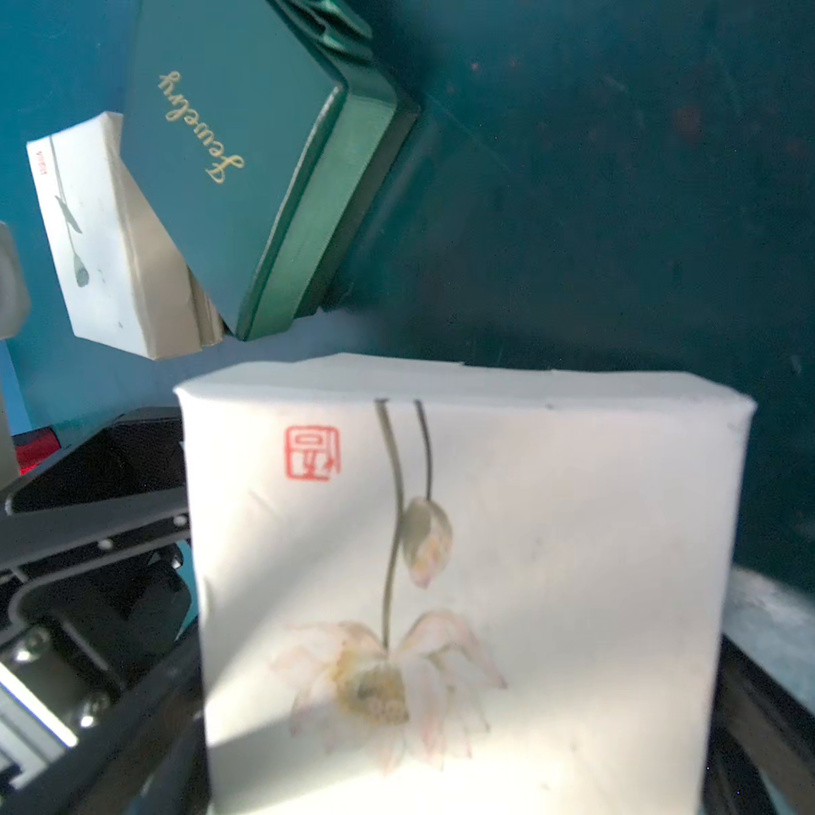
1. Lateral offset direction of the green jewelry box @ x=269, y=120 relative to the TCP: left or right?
Left.
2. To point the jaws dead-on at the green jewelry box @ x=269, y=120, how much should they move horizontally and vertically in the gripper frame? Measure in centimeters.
Left 4.9 cm; up 9.4 cm.
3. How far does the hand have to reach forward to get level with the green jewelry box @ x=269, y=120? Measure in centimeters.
7.0 cm.
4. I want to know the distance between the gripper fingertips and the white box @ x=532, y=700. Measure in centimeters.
2.8 cm.
